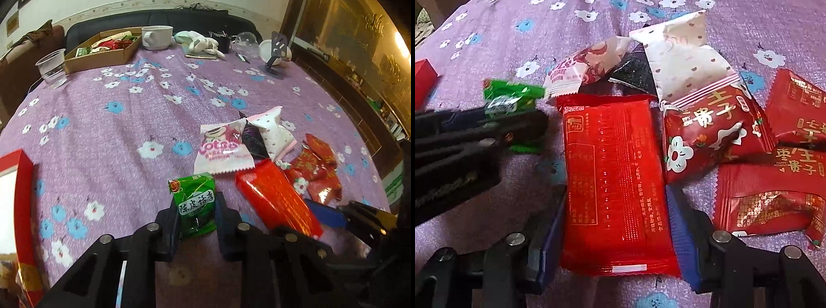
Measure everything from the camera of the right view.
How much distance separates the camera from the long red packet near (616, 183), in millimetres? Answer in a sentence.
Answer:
The long red packet near (616, 183) lies at roughly 114 millimetres from the camera.
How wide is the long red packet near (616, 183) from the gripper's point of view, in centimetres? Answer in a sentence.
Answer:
A grasp on the long red packet near (616, 183) requires a jaw opening of about 4.6 centimetres.
